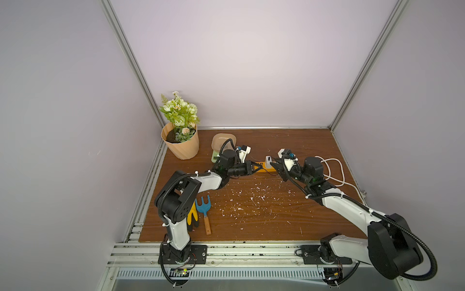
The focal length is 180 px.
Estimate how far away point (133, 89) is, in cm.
99.6
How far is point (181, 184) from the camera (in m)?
0.56
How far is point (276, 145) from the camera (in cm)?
114.5
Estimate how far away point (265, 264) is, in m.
0.74
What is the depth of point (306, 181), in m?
0.69
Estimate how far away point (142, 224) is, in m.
0.85
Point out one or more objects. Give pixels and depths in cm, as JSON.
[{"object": "beige flower pot", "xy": [183, 141], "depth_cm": 92.1}, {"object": "green white artificial flowers", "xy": [182, 116], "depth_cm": 92.0}, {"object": "yellow black garden glove", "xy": [193, 213], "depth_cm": 84.7}, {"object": "blue garden fork", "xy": [203, 207], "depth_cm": 87.0}, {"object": "aluminium mounting rail", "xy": [268, 253], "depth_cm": 76.3}]
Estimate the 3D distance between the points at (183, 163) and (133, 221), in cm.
38.1
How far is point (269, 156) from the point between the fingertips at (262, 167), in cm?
11.9
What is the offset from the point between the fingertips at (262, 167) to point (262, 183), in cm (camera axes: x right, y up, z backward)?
1.6, -10.0, -9.9
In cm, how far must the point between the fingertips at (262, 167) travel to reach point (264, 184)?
14.6
